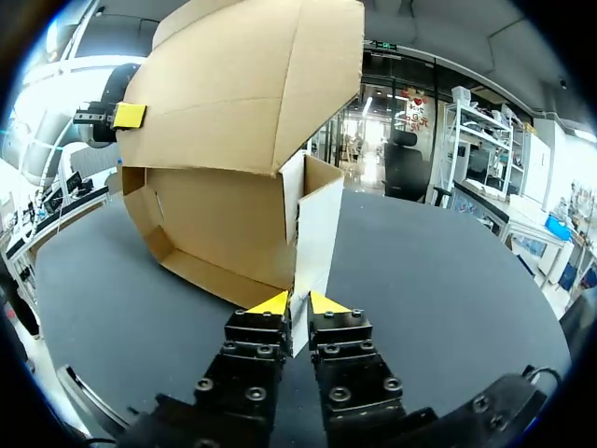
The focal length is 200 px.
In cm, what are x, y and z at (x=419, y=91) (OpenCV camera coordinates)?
(184.0, -206.2, 209.3)

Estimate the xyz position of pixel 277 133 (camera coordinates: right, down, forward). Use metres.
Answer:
(-0.010, -0.041, 0.081)

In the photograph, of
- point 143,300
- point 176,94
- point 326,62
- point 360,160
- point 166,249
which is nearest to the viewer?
point 326,62

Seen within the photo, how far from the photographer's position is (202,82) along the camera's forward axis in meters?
0.088

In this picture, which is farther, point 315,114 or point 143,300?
point 143,300

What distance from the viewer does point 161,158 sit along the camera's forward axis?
114 mm

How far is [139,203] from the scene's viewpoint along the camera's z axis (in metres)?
0.197

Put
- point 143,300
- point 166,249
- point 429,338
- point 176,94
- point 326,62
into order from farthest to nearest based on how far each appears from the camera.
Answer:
point 166,249
point 143,300
point 429,338
point 176,94
point 326,62

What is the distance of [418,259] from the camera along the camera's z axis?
25.2 centimetres

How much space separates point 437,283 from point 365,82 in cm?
469.1

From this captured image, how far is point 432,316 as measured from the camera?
6.12 inches

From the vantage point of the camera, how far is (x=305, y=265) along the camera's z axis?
0.312 feet

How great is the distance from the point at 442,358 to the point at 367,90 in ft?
15.804

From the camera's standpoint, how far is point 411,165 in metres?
1.555

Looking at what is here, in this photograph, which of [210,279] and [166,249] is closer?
[210,279]

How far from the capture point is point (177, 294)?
17.5 cm

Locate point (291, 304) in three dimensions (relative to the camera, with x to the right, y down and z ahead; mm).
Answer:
(-5, 42, 97)

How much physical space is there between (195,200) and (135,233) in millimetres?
242

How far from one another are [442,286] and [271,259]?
0.217m

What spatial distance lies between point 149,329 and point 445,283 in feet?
1.135

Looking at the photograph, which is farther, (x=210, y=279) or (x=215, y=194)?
(x=210, y=279)

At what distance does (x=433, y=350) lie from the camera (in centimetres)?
11.9

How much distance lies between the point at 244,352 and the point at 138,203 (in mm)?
248
